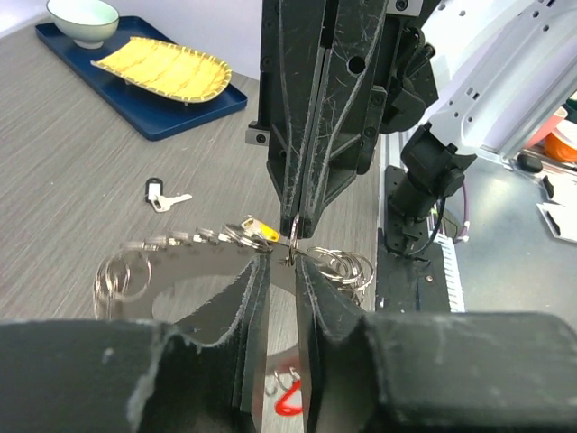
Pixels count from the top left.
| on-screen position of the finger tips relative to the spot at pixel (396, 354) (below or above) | above |
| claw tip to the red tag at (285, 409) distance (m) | 0.250 |
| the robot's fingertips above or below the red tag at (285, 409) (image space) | above |
